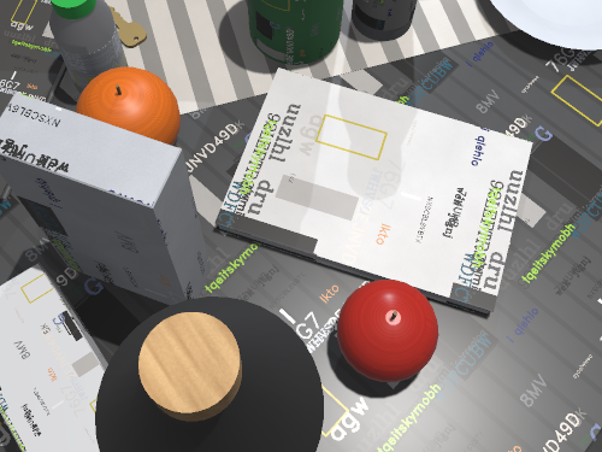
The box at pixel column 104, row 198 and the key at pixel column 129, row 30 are 0.287 m apart.
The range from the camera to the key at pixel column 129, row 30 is 0.650 m.
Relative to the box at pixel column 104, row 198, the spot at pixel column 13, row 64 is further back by 0.219 m.
